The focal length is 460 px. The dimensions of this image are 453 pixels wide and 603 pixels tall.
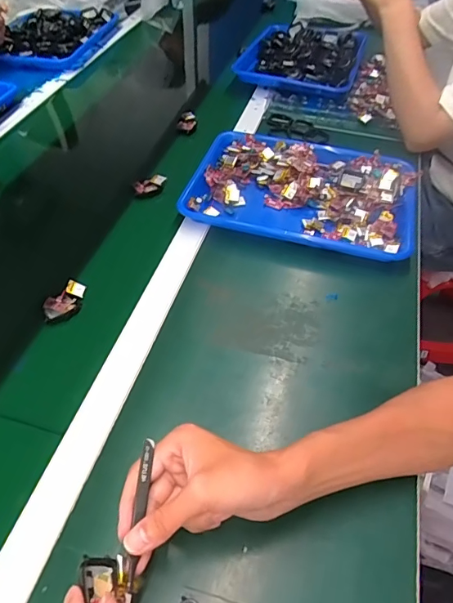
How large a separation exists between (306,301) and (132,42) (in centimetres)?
107.1

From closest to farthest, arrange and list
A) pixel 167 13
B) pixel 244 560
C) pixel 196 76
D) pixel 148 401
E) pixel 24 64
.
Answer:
pixel 244 560 < pixel 148 401 < pixel 24 64 < pixel 167 13 < pixel 196 76

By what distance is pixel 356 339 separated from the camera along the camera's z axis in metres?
0.544

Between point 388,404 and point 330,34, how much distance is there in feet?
3.252

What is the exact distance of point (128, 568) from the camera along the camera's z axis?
33.2cm

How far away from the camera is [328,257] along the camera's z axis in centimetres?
64.6

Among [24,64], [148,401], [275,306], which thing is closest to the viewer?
[148,401]

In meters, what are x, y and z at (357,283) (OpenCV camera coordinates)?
(0.173, -0.023, 0.607)

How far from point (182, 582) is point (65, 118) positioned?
2328 mm

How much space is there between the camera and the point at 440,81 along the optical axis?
116.6cm

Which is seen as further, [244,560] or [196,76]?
[196,76]

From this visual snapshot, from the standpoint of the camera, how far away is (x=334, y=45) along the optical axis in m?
1.057

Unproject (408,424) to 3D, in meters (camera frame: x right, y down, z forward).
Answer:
(0.159, 0.107, 0.402)

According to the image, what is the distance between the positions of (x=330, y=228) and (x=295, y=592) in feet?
1.499

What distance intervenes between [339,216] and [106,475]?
467 mm

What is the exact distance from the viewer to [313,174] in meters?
0.731

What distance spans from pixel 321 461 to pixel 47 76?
100.4cm

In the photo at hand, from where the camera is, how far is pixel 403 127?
0.860m

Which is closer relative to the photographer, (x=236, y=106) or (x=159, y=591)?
(x=159, y=591)

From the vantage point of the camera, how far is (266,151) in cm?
76.1

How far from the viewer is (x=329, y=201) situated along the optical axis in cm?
70.0

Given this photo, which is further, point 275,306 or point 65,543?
point 275,306

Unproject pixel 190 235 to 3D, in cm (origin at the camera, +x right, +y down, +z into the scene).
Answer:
(-5.3, -9.7, 68.2)
